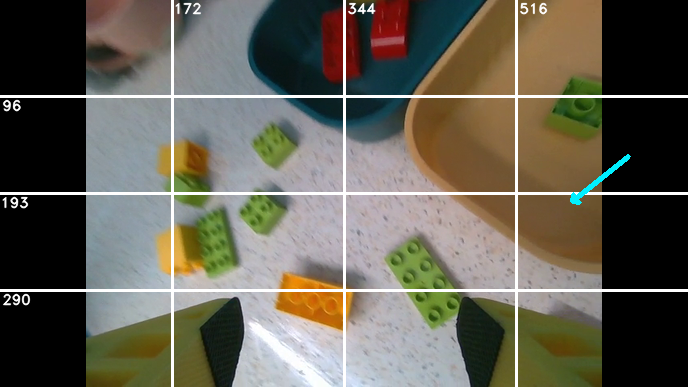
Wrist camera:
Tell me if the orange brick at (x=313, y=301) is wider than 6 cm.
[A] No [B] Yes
A

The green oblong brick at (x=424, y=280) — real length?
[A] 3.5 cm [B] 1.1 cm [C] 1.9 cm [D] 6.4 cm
D

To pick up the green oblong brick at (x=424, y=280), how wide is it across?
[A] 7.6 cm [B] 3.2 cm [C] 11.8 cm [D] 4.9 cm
B

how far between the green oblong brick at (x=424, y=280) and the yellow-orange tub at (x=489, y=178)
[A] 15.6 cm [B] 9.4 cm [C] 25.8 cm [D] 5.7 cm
B

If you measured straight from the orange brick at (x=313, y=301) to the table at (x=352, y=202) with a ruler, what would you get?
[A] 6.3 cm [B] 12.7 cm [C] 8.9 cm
C

